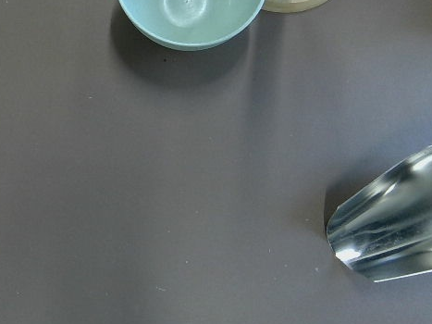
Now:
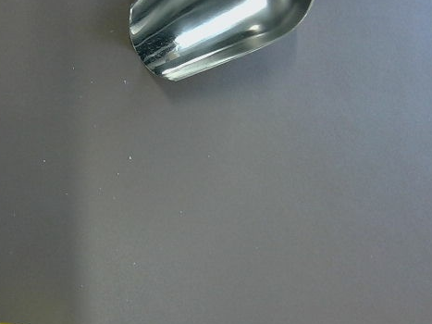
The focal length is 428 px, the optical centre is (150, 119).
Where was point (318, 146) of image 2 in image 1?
out of view
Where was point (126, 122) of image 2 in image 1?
[312, 310]
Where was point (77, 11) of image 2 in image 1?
[276, 200]
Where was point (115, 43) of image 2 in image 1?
[307, 234]
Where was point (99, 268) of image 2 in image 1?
out of view
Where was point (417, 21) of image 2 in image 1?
out of view
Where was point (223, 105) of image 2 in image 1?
[403, 306]
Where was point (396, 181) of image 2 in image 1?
out of view
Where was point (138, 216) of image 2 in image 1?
out of view
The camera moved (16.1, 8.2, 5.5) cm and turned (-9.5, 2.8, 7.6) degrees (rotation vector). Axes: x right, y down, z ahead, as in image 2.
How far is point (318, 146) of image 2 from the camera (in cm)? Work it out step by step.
Match in image 1: out of view, so can't triangulate
Depth ≈ 35.4 cm
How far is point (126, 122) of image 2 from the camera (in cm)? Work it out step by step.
Match in image 1: (312, 310)
Lens distortion: small
With the camera's turn undone = (312, 310) rotated by (9.5, -2.8, -7.6) degrees = (298, 208)
Parallax in x = 298 - 126 = 172 px
Pixels from centre = 298 - 150 = 148 px
Depth = (focal length * move right - pixels from centre * move ahead) / parallax = (428 * 16.1 - 148 * 5.5) / 172 = (6890.8 - 814) / 172 = 6076.8 / 172 = 35.3 cm
